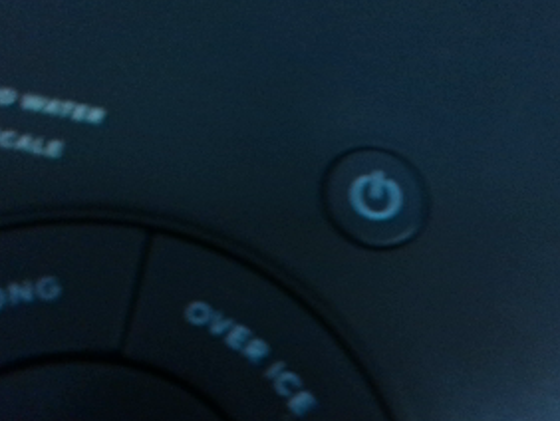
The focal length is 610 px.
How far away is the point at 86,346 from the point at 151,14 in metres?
0.039

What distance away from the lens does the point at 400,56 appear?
76mm

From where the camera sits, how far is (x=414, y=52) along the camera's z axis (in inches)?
2.99

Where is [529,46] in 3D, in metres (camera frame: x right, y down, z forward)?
(0.032, -0.021, 0.078)

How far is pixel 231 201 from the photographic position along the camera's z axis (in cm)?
6.7

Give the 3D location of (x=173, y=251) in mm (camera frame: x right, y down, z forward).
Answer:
(-11, 4, 64)

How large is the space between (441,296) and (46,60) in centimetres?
5.1

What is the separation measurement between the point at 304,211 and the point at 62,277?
2.6 centimetres

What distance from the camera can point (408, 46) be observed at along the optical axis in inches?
3.00

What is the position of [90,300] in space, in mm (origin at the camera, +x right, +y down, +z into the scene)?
(-19, 9, 61)

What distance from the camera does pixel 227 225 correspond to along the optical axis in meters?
0.066

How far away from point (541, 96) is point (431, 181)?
0.020m

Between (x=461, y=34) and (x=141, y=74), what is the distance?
0.132ft

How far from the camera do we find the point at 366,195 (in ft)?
0.227

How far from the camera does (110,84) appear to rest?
7.0 centimetres

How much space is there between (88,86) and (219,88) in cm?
1.4

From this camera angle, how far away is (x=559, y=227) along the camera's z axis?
71 millimetres

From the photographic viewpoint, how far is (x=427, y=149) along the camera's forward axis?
0.236ft
